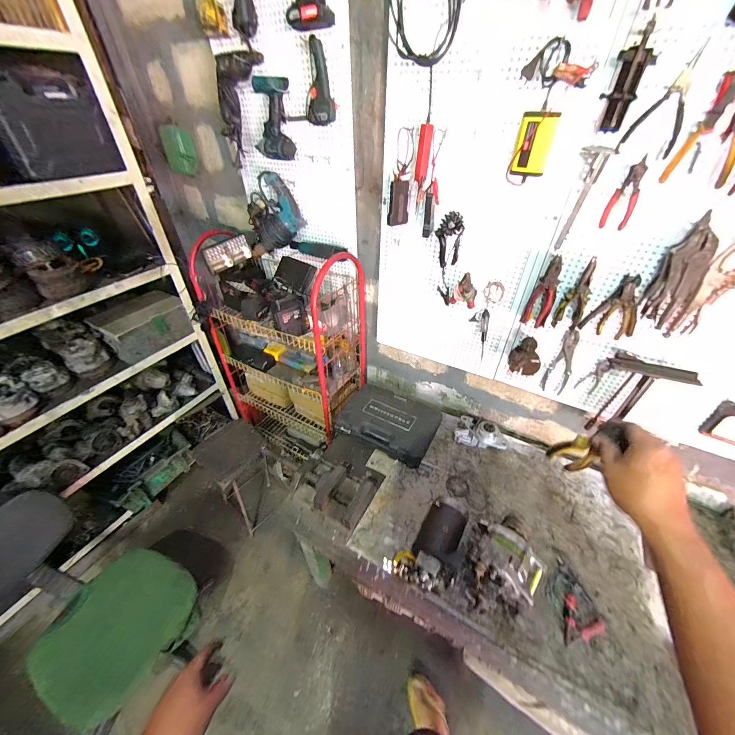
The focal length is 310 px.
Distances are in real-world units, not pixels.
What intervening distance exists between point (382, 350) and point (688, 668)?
1.249 m

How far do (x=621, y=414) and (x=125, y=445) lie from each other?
6.020 feet

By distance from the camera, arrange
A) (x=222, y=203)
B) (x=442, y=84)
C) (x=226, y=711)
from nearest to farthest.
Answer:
(x=442, y=84)
(x=226, y=711)
(x=222, y=203)

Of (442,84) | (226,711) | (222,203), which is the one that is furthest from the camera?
(222,203)

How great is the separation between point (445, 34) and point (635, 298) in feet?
2.547

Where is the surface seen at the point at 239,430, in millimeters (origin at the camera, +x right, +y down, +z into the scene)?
(-732, 359, 1795)

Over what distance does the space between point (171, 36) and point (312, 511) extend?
1700 mm

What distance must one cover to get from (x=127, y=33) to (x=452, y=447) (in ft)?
6.588

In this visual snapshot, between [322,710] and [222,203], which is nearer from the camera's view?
[322,710]

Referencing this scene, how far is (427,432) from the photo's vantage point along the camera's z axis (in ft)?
4.076

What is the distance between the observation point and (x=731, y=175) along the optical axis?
61.7cm

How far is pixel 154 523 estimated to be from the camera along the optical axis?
1.531 metres

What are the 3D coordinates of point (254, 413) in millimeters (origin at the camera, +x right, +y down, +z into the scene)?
(-663, 267, 1839)

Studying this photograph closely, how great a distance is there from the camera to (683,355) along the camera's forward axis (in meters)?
0.846

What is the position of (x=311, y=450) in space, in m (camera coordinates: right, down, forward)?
(-0.304, 0.452, 1.720)

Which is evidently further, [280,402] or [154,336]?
[280,402]

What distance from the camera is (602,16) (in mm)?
619

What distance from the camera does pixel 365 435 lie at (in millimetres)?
1258

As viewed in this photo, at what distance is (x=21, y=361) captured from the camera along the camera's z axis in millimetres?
1103

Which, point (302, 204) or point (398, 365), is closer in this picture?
point (302, 204)

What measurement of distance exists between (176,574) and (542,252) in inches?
64.19

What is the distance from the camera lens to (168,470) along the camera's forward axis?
147.6cm

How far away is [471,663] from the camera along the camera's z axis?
3.755ft
